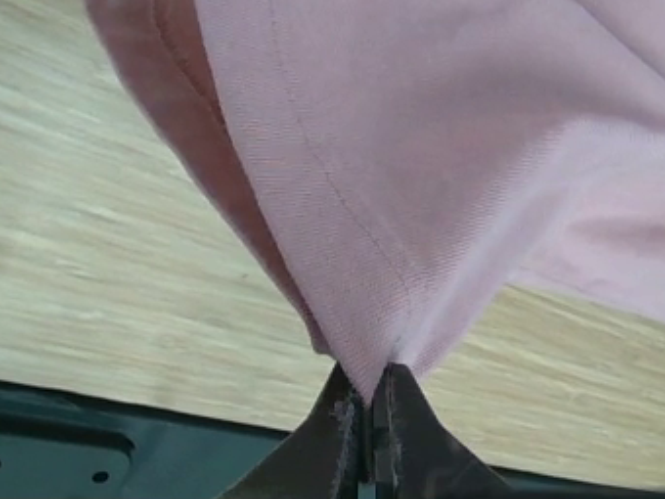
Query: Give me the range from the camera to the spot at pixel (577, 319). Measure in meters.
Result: 0.362 meters
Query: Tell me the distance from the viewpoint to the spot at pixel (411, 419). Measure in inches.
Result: 4.3 inches
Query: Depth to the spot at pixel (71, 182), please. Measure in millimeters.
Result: 249 millimeters
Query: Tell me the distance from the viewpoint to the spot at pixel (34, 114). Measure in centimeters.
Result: 23.4 centimeters
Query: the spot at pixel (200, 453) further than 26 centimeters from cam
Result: Yes
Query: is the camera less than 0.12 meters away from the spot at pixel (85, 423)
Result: No
